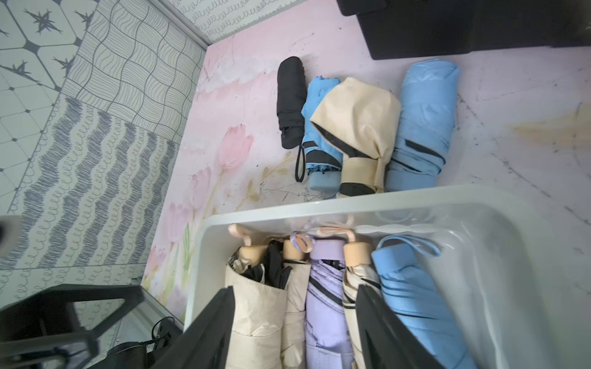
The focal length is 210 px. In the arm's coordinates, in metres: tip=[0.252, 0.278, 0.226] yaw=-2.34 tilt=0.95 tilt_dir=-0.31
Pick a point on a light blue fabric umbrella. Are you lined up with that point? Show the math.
Light blue fabric umbrella: pixel (413, 299)
Spot straight below the gripper: (373, 279)
Offset right in the image ≈ 0.037 m
Offset up in the image ≈ -0.015 m
Image right, in the arm's axes = (cos(yaw), sin(yaw)) = (cos(-2.34), sin(-2.34)) = (-0.696, -0.718)
Image up, in the arm's axes = (-sin(yaw), cos(yaw)) = (0.718, -0.696)
Move = offset right × image right + offset up × image up = 0.037 × (-0.696, -0.718) + (-0.015) × (0.718, -0.696) = (-0.037, -0.016) m
Goal = tip + move = (0.252, 0.278) + (-0.037, -0.016) = (0.215, 0.262) m
Length of the move = √((-0.037)² + (-0.016)²) = 0.040 m
Lined up (within 0.02 m)? 0.040 ≥ 0.02, so no
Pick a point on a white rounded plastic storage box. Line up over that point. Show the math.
White rounded plastic storage box: pixel (522, 300)
Spot straight below the gripper: (373, 279)
Offset right in the image ≈ 0.099 m
Offset up in the image ≈ -0.004 m
Image right, in the arm's axes = (cos(yaw), sin(yaw)) = (cos(-2.34), sin(-2.34)) = (-0.696, -0.718)
Image up, in the arm's axes = (-sin(yaw), cos(yaw)) = (0.718, -0.696)
Move = offset right × image right + offset up × image up = 0.099 × (-0.696, -0.718) + (-0.004) × (0.718, -0.696) = (-0.072, -0.068) m
Goal = tip + move = (0.252, 0.278) + (-0.072, -0.068) = (0.180, 0.210) m
Length of the move = √((-0.072)² + (-0.068)²) = 0.099 m
Lined up before moving (within 0.02 m)? 0.099 ≥ 0.02, so no
